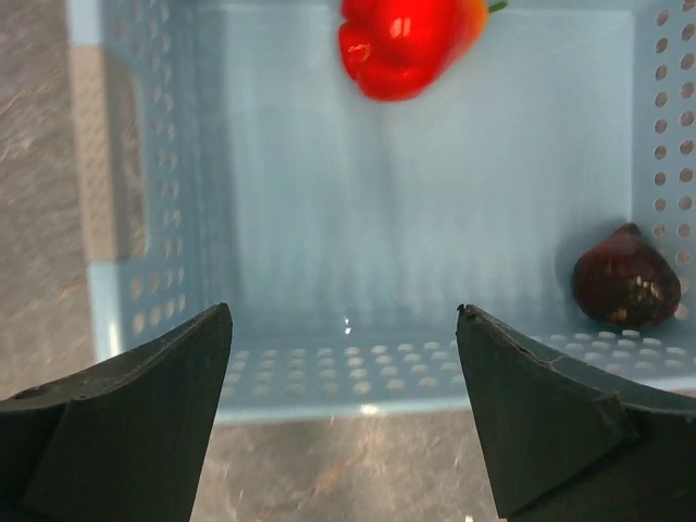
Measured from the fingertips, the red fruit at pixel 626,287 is 165mm away.
